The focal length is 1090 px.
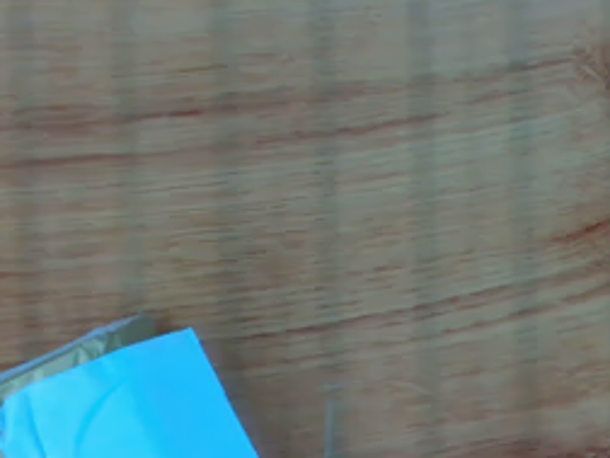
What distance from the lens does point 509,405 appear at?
1.444ft

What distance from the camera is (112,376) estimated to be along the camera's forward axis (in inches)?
15.77

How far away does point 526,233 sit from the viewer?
1.442 feet

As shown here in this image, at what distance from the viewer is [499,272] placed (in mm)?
441

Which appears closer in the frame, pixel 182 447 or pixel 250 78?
pixel 182 447

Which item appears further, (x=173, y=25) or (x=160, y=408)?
(x=173, y=25)

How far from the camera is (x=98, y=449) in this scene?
0.40 m

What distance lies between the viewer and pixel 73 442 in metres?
0.40

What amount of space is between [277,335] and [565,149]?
0.460 feet

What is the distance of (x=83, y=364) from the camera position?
400 millimetres

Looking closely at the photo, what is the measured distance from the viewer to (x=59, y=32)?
1.498 ft

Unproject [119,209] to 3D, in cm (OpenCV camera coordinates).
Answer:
(-7.4, -0.8, 45.5)

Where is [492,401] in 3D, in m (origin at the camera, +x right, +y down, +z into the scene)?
(0.076, 0.070, 0.441)

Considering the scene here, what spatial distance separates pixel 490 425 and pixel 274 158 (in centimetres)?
14.0

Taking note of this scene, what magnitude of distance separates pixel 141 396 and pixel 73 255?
81mm

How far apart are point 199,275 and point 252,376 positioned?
47mm

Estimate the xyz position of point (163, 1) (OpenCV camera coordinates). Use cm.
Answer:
(-5.7, -9.2, 45.3)

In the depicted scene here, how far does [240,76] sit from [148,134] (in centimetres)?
4.4

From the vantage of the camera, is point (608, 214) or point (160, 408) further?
point (608, 214)

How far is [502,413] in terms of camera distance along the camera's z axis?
440 mm
